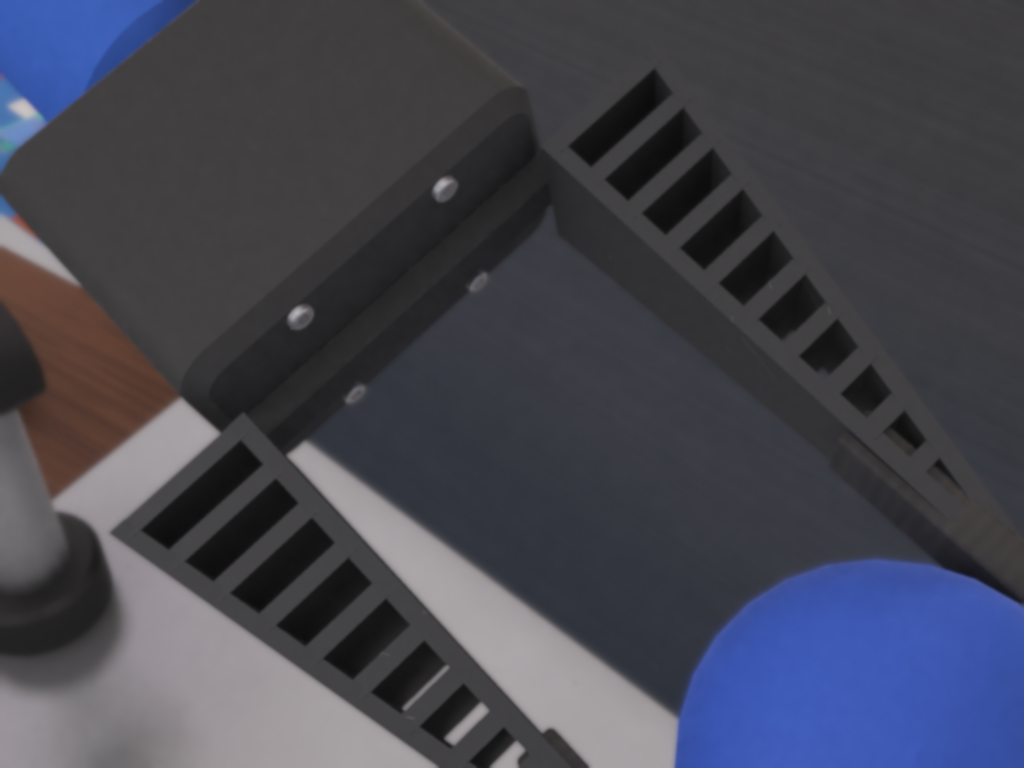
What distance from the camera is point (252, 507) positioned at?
0.680ft

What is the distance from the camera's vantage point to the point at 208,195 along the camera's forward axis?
0.709 ft

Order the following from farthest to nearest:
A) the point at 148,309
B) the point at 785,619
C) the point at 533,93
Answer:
1. the point at 533,93
2. the point at 148,309
3. the point at 785,619

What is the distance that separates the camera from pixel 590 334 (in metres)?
0.917

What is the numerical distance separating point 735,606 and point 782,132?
418mm

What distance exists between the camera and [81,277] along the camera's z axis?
0.219 metres

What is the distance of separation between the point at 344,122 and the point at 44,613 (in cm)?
47.9

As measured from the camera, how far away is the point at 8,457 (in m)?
0.570

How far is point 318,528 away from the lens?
0.209m

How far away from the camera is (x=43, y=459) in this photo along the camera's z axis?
2.425 ft

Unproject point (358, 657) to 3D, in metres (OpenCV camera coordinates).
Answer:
(-0.026, 0.047, 0.211)

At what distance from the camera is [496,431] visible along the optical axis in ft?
3.545

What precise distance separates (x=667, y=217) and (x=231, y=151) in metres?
0.079

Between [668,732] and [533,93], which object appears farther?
[533,93]

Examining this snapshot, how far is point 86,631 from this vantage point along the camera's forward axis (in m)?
0.645

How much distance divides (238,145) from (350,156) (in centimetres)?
2.1

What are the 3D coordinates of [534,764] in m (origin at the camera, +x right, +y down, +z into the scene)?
(0.003, 0.059, 0.191)

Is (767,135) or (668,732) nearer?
(668,732)

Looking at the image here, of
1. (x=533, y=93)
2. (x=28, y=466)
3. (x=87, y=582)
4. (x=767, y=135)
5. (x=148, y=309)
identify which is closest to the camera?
(x=148, y=309)

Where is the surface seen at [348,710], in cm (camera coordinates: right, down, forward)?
(-8.2, 16.4, 61.8)

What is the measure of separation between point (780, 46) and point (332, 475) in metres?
0.352

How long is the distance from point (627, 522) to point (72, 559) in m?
0.493

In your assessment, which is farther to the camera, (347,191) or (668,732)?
(668,732)
